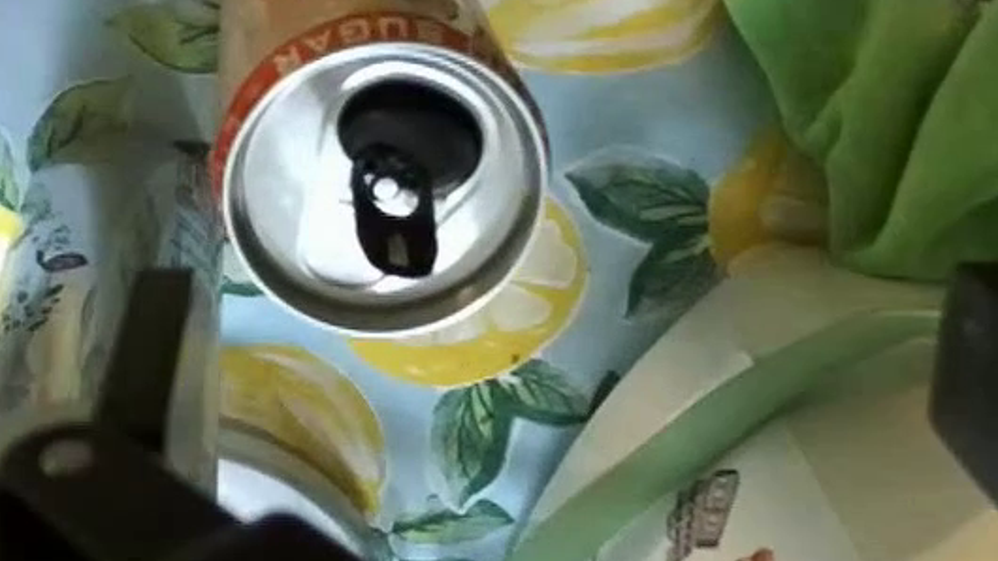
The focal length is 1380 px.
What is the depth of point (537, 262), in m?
0.411
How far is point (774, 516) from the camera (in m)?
0.320
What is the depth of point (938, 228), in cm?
36.6
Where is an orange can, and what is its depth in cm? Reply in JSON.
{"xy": [379, 157], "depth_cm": 22.6}
